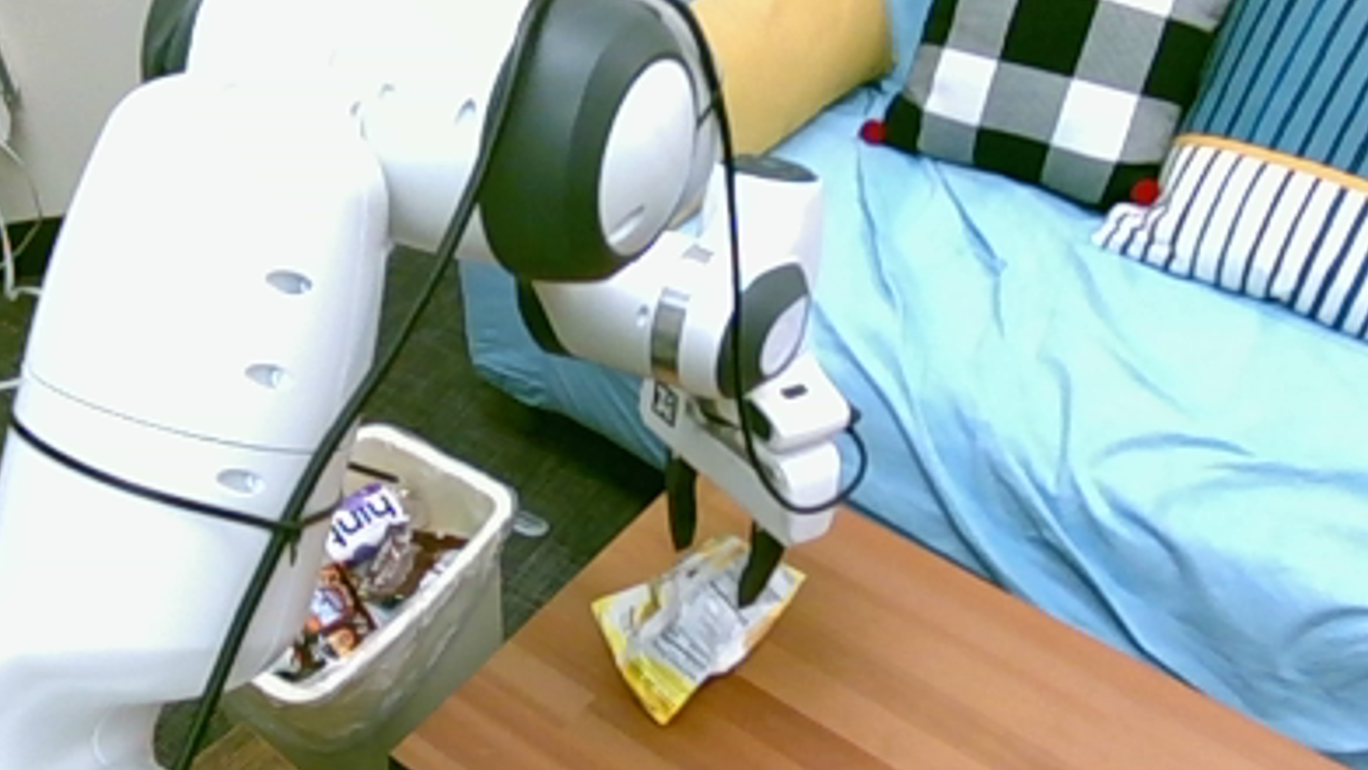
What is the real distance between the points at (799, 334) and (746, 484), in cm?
15.0
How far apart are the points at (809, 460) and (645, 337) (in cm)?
16.6
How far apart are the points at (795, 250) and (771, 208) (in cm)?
3.4
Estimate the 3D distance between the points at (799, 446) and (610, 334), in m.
0.165
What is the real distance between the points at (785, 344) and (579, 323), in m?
0.133
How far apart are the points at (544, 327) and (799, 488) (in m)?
0.213
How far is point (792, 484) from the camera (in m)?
0.943
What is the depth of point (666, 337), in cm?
84.6
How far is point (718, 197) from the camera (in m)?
0.885
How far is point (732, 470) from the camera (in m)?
1.010
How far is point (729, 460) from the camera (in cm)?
101.1
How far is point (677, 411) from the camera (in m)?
1.056
